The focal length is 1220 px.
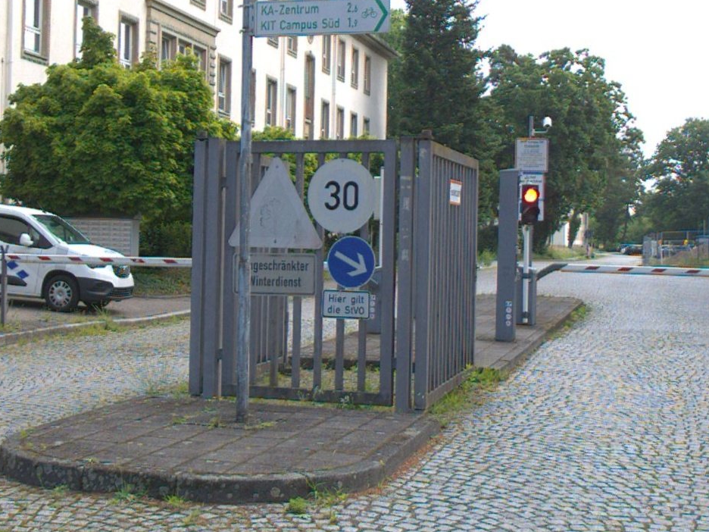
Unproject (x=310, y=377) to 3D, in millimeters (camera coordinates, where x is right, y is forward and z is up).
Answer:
(-461, 12680, -1098)

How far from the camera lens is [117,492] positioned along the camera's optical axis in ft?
22.4

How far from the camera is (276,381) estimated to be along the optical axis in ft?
40.6

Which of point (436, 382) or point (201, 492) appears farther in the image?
point (436, 382)

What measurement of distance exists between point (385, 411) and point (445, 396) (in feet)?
4.67

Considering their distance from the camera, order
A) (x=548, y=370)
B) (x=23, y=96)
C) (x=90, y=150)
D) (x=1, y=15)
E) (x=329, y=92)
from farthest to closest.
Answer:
1. (x=329, y=92)
2. (x=1, y=15)
3. (x=23, y=96)
4. (x=90, y=150)
5. (x=548, y=370)

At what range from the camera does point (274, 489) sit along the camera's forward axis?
22.3 feet

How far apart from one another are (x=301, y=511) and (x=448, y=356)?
14.7 ft

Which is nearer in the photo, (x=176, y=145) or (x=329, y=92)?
(x=176, y=145)

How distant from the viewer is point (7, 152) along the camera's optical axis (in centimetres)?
3068

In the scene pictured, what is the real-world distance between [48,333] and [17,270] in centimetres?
371

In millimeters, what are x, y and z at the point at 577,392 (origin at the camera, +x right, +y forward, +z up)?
(2163, 12141, -1175)

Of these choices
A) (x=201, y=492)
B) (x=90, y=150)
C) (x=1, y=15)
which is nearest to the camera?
(x=201, y=492)

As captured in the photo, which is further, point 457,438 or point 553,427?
point 553,427

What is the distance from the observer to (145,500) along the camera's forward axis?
6.75m

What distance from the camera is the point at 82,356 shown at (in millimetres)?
15399

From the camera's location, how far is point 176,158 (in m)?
27.1

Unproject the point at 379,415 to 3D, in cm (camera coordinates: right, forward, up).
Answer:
(18, 918, -106)

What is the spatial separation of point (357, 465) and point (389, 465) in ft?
0.95

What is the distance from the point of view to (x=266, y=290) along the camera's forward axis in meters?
10.3

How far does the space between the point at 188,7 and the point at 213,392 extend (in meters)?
34.1

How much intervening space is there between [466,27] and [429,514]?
214 ft

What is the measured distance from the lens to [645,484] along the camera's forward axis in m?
7.85
